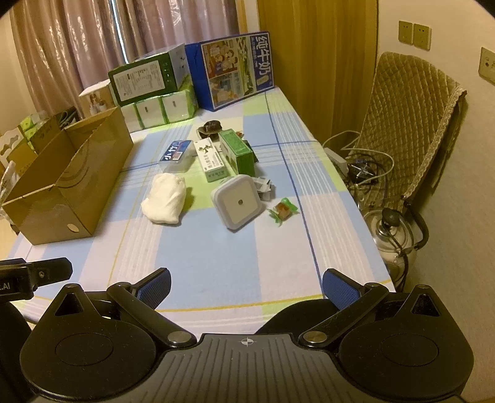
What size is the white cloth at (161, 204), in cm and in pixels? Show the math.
True span ≈ 8.9 cm
Edge pixels: (156, 223), (172, 173)
Apparent span = sqrt((172 - 156)^2 + (223 - 173)^2) = 52 px
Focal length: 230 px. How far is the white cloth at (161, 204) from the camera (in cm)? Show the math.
Depth = focal length * true span / apparent span = 230 * 8.9 / 52 = 39.4 cm
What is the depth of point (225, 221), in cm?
33.6
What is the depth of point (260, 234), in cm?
34.3
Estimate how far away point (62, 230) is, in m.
0.343
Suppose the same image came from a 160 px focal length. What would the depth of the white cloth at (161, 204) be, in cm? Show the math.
Depth = focal length * true span / apparent span = 160 * 8.9 / 52 = 27.4 cm
